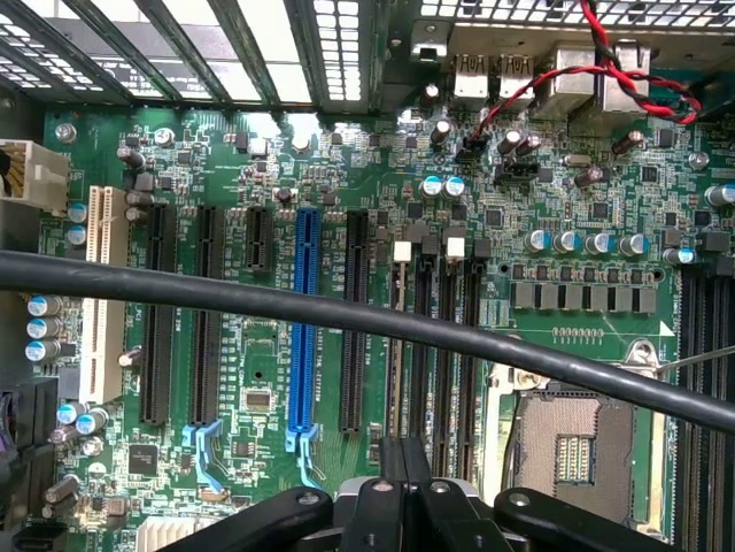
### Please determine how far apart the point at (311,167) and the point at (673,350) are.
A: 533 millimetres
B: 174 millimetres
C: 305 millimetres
B: 174 millimetres

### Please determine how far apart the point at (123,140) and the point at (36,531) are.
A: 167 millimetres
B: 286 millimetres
A: 167 millimetres

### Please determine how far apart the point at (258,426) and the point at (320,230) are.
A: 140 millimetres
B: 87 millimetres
B: 87 millimetres

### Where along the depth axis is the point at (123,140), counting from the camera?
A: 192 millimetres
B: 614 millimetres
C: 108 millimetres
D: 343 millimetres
A: 192 millimetres

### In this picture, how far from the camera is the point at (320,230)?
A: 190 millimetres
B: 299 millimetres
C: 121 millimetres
A: 190 millimetres

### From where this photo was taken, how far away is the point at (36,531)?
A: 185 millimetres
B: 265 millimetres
A: 185 millimetres

